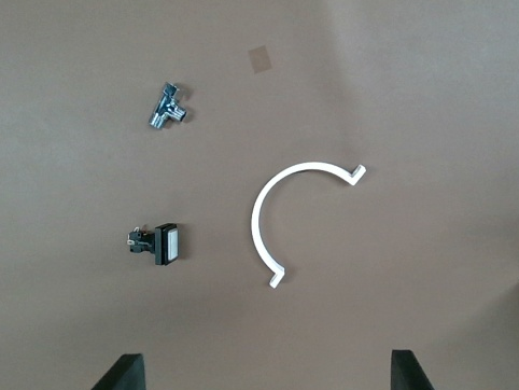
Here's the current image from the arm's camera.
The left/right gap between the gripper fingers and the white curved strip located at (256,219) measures 4 centimetres to the left.
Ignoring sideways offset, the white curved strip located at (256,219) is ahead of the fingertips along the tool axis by 39 centimetres.
